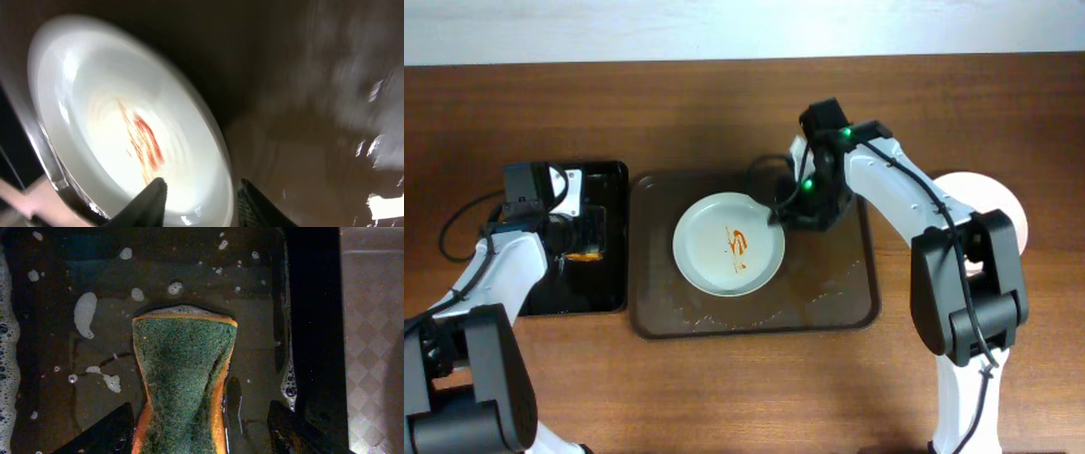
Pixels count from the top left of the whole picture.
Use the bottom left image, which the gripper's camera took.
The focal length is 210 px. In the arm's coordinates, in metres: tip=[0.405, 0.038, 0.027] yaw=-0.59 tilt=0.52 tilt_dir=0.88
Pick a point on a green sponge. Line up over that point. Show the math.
Green sponge: pixel (183, 372)
Where the gripper would land: (200, 410)
Error right in the picture ≈ -0.008 m
Error up in the picture ≈ 0.019 m
Picture right, in the arm's axes = (cos(yaw), sin(yaw)) = (cos(-0.59), sin(-0.59)) = (0.831, -0.556)
Picture up, in the arm's axes = (-sin(yaw), cos(yaw)) = (0.556, 0.831)
Move = error right × picture right + error up × picture up = -0.008 × (0.831, -0.556) + 0.019 × (0.556, 0.831) = (0.004, 0.020) m
New position = tip + move = (0.405, 0.038) + (0.004, 0.020) = (0.409, 0.058) m
Distance to move = √(0.004² + 0.020²) = 0.02040 m
Lined up before the move (within 0.02 m)? 0.02040 ≥ 0.02, so no
